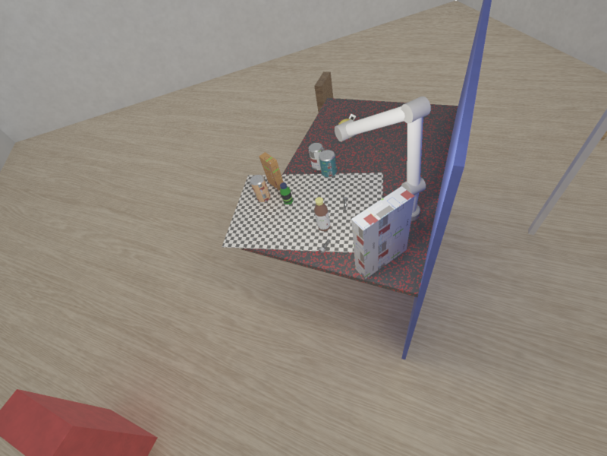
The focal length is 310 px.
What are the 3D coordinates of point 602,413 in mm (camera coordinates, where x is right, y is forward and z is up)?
(1344, 1407, -830)

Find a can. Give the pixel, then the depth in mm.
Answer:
(315, 155), 1458 mm

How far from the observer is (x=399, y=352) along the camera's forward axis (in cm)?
170.5

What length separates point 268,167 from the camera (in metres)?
1.410

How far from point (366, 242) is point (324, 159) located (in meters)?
0.575

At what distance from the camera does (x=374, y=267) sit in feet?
3.696

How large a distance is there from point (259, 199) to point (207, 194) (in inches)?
57.22

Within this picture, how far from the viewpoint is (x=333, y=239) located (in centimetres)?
127.3

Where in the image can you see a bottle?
(322, 215)

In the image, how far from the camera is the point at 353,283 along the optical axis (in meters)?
1.998

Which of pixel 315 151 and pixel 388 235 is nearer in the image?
pixel 388 235

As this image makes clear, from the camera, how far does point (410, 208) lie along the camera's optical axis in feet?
3.250

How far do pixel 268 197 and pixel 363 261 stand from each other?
59.8 cm

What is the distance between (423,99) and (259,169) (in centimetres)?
205.0

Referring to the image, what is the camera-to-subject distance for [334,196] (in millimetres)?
1413

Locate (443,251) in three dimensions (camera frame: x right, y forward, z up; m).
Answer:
(0.902, 2.019, -0.154)

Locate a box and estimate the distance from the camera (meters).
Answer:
(272, 170), 1.397 meters

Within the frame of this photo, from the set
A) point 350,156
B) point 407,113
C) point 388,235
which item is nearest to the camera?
point 407,113

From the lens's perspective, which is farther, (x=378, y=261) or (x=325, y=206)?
(x=325, y=206)

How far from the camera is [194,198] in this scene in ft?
8.984
